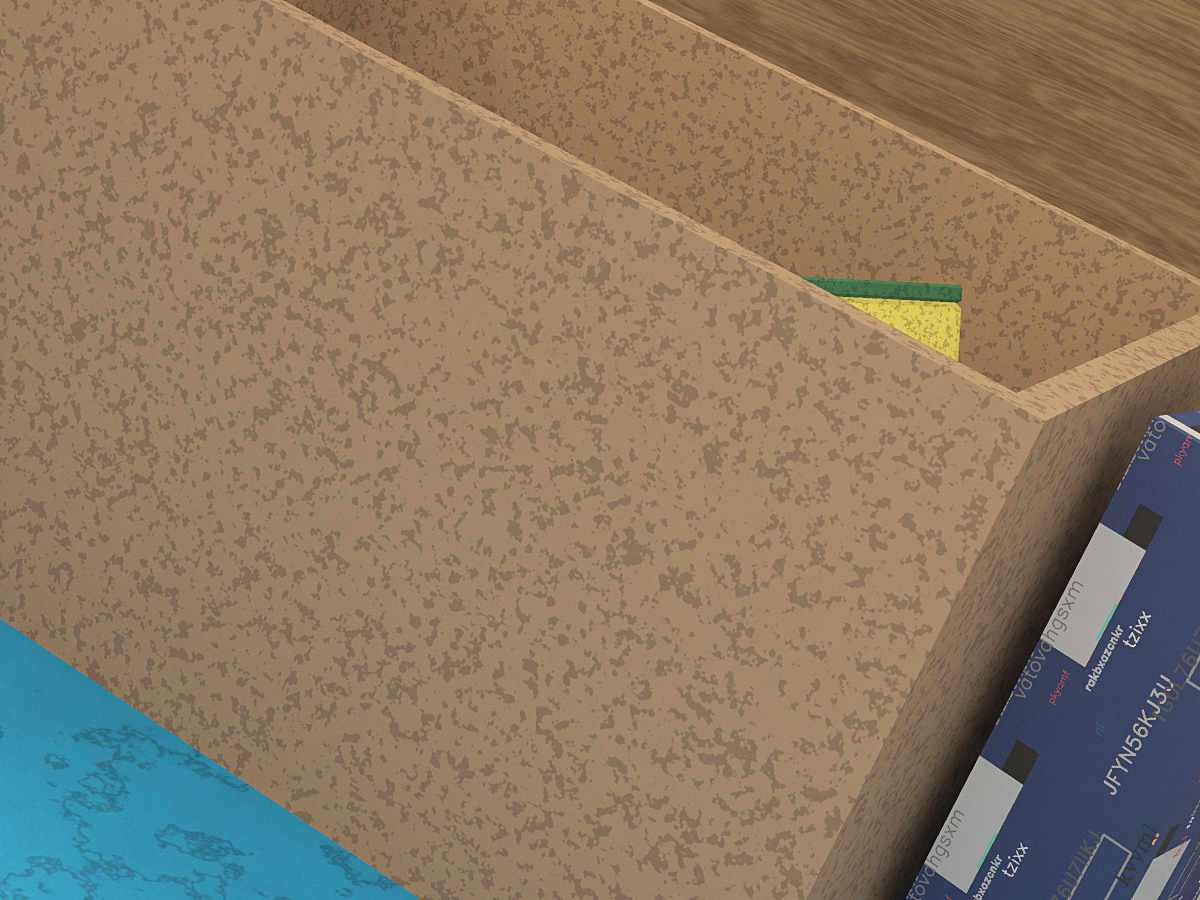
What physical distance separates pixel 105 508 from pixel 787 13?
3.54 meters

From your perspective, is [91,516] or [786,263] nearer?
[91,516]

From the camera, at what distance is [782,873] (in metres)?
0.69

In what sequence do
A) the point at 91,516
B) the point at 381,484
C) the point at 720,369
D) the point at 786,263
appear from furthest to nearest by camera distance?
1. the point at 786,263
2. the point at 91,516
3. the point at 381,484
4. the point at 720,369

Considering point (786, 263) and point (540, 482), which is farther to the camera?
point (786, 263)

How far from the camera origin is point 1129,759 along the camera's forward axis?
0.73 meters

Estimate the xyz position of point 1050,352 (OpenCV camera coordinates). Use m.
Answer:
(0.169, -0.037, 0.934)

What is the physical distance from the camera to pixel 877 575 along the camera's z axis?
2.193ft

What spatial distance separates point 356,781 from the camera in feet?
2.46

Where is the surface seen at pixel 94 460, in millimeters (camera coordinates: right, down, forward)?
(-157, 3, 775)

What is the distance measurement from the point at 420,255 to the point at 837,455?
0.14m

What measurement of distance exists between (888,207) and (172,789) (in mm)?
371

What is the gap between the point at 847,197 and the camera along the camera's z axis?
96.0cm

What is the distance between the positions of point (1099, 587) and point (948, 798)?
124mm

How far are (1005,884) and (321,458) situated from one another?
245 millimetres

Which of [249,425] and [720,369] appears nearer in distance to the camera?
[720,369]

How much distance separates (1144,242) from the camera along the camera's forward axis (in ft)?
13.71

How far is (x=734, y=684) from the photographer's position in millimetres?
691

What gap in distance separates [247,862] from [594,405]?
0.17m

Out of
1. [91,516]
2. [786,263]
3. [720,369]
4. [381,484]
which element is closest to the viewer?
[720,369]

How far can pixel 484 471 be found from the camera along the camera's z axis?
0.72m

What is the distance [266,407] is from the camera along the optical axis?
2.443 feet

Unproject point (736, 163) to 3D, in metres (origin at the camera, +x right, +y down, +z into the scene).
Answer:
(0.054, -0.112, 0.978)
